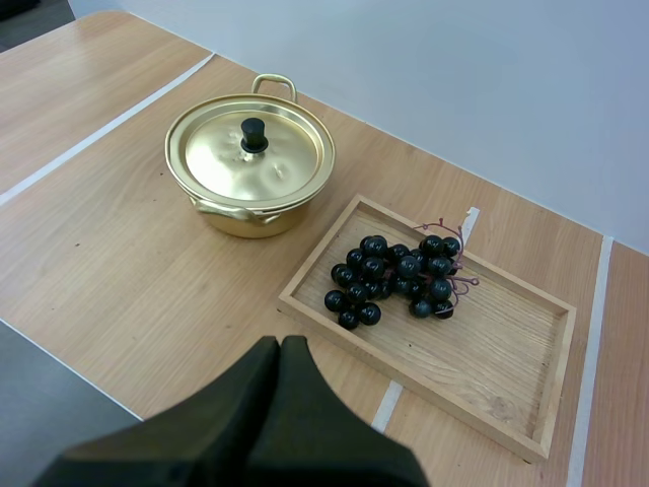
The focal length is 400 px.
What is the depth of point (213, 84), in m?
0.56
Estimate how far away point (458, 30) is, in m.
0.41
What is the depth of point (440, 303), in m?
0.37
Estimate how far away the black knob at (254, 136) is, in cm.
37.7
